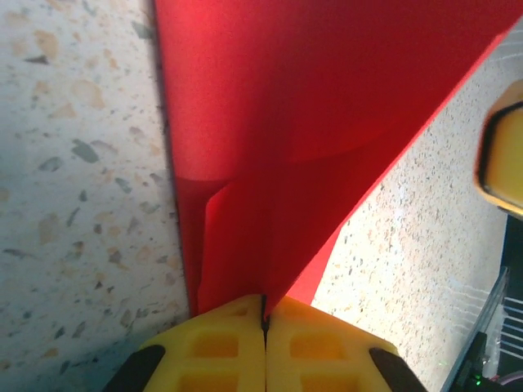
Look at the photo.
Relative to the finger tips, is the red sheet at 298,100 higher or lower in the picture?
higher
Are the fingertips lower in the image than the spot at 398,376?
no
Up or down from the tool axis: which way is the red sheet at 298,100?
up
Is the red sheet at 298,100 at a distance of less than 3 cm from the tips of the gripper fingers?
no
